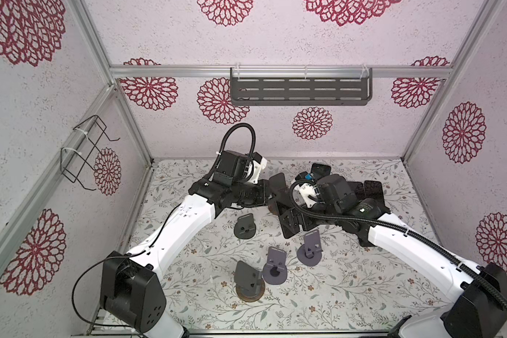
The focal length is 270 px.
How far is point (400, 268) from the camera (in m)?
0.917
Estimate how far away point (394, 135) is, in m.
1.202
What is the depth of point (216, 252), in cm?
95.5
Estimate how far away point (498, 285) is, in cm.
42.5
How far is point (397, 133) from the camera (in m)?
1.191
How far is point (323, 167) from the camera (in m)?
0.998
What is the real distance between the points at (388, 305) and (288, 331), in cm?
32.2
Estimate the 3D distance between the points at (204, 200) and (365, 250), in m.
0.651
